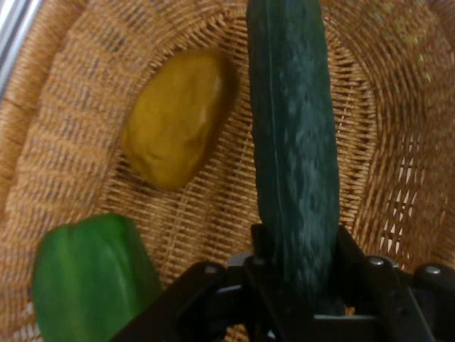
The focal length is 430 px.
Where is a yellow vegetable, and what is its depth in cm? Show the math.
Pixel: (183, 106)
Endpoints: (148, 180), (211, 49)
Span in the image = sqrt((211 - 148)^2 + (180 - 49)^2) = 145 px
True span ≈ 9.2 cm
Depth = focal length * true span / span in the image = 430 * 9.2 / 145 = 27.3 cm
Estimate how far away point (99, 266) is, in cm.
23.8
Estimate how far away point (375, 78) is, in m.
0.287
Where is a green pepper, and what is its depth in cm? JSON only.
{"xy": [95, 279], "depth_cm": 23.6}
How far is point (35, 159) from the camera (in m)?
0.281
